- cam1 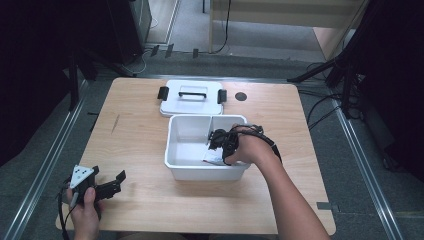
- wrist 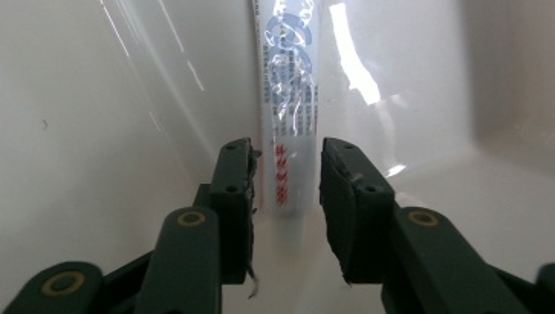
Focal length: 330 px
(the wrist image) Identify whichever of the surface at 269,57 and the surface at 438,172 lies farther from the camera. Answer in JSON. {"answer": "surface at 438,172"}
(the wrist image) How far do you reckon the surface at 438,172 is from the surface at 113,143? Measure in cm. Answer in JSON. {"answer_cm": 14.8}
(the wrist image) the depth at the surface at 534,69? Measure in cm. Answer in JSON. {"answer_cm": 14.2}
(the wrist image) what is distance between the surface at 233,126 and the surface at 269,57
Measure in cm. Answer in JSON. {"answer_cm": 4.7}
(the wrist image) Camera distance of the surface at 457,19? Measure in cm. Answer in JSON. {"answer_cm": 13.3}
